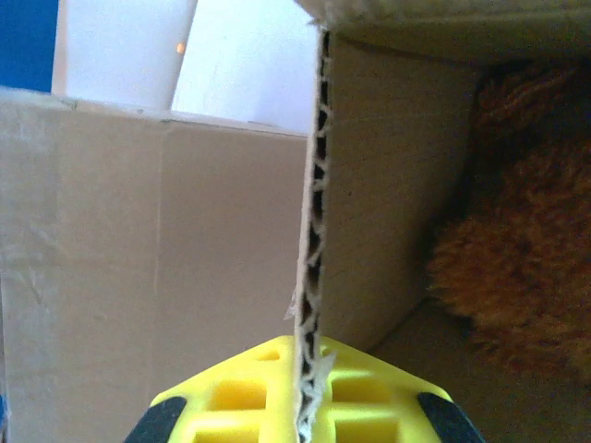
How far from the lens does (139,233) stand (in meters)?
0.197

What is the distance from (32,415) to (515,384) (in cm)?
22.8

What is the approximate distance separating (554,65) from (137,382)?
272 millimetres

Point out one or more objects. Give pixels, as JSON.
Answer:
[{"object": "brown plush toy", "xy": [522, 250]}, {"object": "box wall", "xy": [319, 185]}]

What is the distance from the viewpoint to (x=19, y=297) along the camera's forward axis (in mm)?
168

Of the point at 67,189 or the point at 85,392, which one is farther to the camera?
the point at 85,392

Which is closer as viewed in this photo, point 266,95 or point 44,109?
point 44,109

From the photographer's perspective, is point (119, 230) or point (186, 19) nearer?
point (119, 230)

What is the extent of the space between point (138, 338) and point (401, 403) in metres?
0.190

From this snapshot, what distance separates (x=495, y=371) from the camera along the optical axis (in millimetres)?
154

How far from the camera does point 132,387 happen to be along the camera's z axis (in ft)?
0.707

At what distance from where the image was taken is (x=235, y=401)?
0.072 m

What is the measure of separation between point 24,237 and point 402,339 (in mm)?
182

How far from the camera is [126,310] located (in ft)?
0.660

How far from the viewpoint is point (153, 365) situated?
0.222 m

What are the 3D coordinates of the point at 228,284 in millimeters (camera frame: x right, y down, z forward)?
(-47, 44, 252)

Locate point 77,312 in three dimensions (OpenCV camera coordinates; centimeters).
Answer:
(-11.2, 4.7, 18.4)

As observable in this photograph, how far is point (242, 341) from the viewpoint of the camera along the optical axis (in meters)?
0.278
